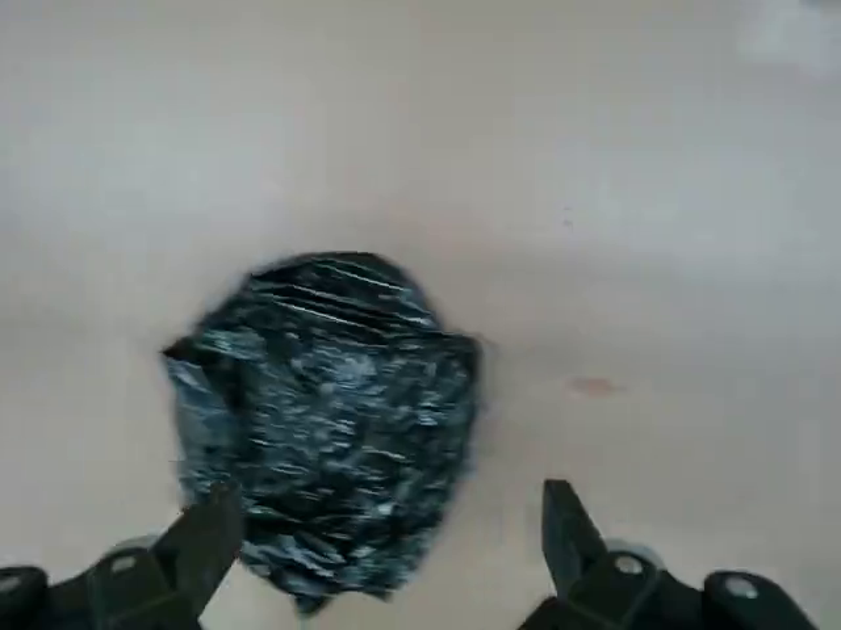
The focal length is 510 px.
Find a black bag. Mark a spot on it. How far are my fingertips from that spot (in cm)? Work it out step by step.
Where the fingertips would meet: pixel (395, 487), depth ≈ 15.6 cm
Black bag: pixel (330, 407), depth ≈ 56.5 cm
Forward = object depth - fingertip depth = 56.5 - 15.6 = 40.9 cm
Right of the fingertips ≈ -9.4 cm
Down from the fingertips ≈ 4.4 cm
Straight-line distance = √(forward² + right² + down²) = √(40.9² + (-9.4)² + 4.4²) = 42.2 cm
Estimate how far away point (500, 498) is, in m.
0.616
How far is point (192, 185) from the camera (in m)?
0.518
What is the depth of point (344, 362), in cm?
54.5
